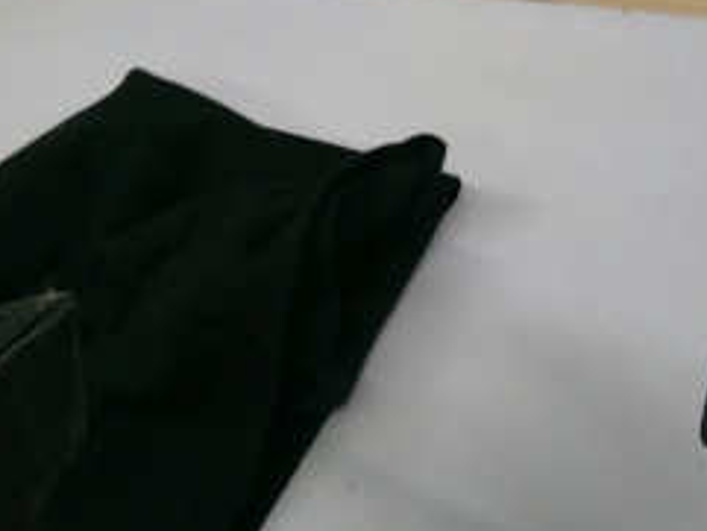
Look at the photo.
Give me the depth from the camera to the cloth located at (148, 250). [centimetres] About 20.7 cm.
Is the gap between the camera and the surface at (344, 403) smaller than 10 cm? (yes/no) no
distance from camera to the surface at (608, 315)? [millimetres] It's about 196 mm away.
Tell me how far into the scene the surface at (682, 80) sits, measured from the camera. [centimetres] Its depth is about 25.6 cm.
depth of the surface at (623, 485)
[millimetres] It's about 164 mm away.
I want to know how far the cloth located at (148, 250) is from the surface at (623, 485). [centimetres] Somewhere around 15.5 cm.
